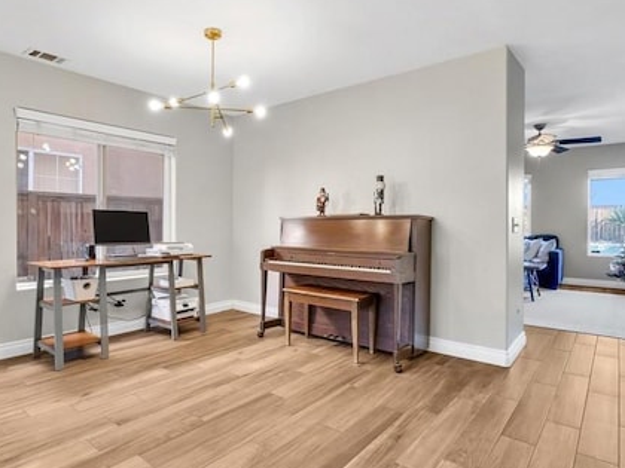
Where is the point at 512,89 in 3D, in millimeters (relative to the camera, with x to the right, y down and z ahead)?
(1640, -1205, 3558)

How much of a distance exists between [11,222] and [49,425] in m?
1.93

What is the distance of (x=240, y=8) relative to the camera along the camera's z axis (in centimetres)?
265

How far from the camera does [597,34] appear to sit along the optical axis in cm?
328

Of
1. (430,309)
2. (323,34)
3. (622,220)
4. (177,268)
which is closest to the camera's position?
(323,34)

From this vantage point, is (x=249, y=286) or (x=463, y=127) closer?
(x=463, y=127)

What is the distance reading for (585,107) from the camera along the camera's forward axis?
17.4 ft

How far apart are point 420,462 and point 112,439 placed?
5.15ft

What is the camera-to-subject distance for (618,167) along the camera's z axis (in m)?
7.65

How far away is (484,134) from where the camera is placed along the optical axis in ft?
11.5

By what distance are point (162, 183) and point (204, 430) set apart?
314cm

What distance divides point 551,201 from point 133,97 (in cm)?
764

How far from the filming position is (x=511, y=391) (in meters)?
2.98

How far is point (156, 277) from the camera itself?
4.47 m

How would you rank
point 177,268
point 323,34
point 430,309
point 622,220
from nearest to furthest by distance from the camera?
point 323,34
point 430,309
point 177,268
point 622,220

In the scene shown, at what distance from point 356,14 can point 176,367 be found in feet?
9.56

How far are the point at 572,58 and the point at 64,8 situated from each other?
404 centimetres

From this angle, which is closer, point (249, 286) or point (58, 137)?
point (58, 137)

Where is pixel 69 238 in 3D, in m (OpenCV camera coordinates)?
(-2.38, 0.04, 3.82)

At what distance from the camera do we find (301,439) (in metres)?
2.21

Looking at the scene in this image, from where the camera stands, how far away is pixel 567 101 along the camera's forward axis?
5.03m

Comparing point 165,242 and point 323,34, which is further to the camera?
point 165,242

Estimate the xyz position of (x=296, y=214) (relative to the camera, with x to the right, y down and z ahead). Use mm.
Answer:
(-199, -231, 4736)
